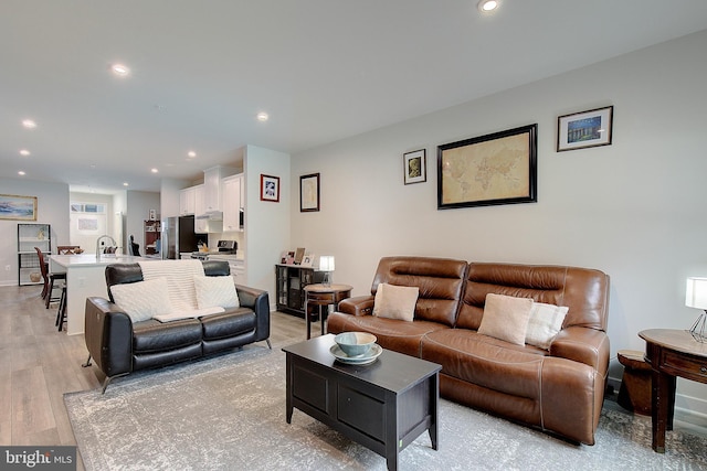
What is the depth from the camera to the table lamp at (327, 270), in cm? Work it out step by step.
Edge pixels: (328, 255), (328, 284)
Real size parallel to the image plane ≈ 36.1 cm
Size in pixels = 284 - 255 = 29 px
Focal length ≈ 330 px
Distance = focal length · real size / size in pixels = 330 · 36.1 / 29 = 410.8 cm
